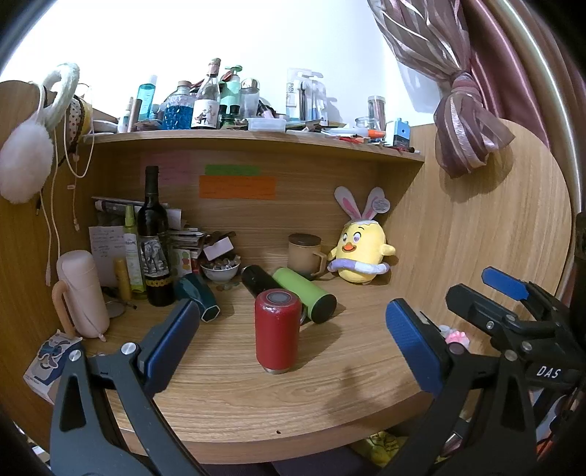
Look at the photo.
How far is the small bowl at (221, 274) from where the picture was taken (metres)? About 0.534 m from the camera.
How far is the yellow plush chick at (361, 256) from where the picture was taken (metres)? About 0.572 m from the camera.
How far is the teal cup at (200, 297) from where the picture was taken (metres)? About 0.395 m from the camera.
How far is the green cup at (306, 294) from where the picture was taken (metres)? About 0.447 m from the camera.
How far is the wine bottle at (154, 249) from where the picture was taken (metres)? About 0.388 m from the camera.
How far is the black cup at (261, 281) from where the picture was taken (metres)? About 0.482 m from the camera.
